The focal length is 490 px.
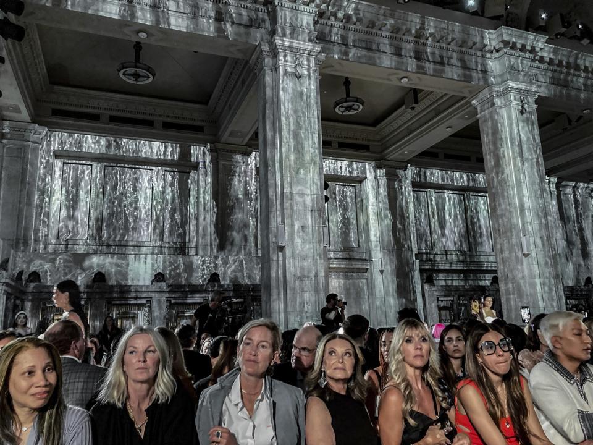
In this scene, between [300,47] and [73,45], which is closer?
[300,47]

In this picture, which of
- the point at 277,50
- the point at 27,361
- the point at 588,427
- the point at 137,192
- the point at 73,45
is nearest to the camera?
the point at 27,361

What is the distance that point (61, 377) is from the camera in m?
2.69

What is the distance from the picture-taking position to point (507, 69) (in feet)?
39.1

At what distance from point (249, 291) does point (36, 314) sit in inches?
206

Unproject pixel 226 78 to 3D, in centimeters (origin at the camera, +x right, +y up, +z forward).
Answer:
(-193, 395, 1341)

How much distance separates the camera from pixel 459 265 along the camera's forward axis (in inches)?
699

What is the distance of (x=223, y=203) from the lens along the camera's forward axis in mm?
14930

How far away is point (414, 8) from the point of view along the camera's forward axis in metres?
11.4

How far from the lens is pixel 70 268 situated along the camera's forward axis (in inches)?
499

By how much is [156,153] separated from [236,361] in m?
12.1

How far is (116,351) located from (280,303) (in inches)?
227

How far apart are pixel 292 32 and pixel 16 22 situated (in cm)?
524

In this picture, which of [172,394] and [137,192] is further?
[137,192]

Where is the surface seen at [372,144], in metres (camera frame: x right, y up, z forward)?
(2.70, 2.77, 17.28)

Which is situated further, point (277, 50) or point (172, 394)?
point (277, 50)

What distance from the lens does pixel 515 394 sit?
322cm

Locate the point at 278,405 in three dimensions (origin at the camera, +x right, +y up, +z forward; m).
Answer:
(-0.11, -1.13, 3.01)

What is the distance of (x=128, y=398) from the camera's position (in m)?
2.94

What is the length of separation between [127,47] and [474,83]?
874 centimetres

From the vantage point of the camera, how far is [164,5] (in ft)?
30.4

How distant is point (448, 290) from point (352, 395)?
15.0 m

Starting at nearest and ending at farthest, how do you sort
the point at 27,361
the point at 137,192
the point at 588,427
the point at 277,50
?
the point at 27,361, the point at 588,427, the point at 277,50, the point at 137,192
